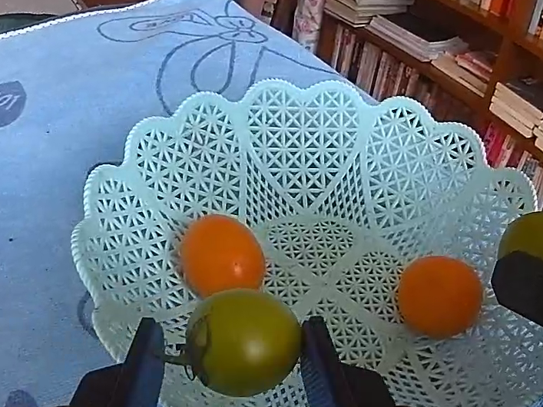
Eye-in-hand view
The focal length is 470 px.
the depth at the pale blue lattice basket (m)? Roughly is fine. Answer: 0.27
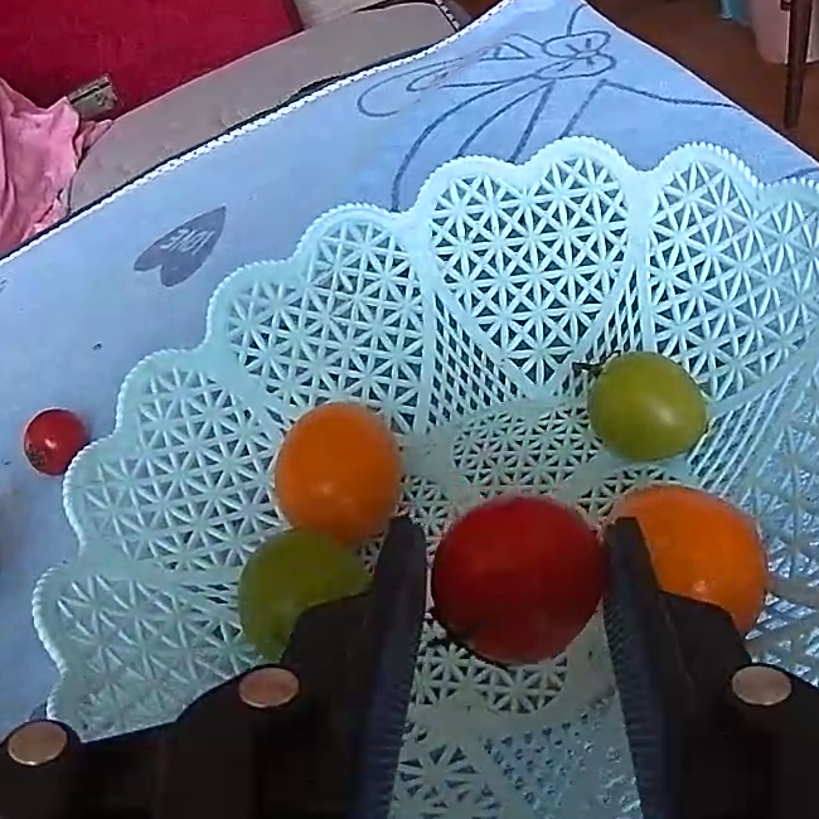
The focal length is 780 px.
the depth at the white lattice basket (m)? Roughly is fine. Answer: 0.25
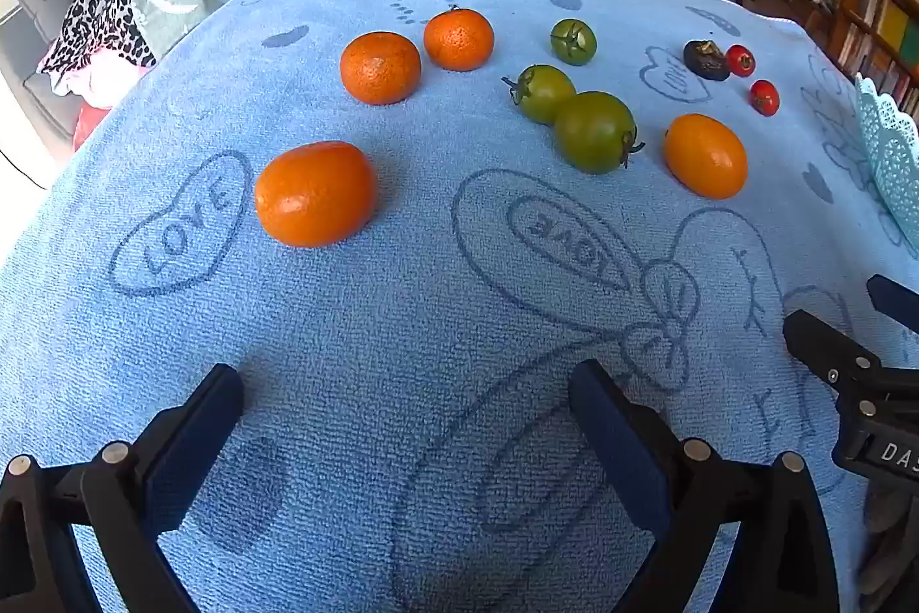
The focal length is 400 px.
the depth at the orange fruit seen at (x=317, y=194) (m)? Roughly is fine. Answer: 0.12
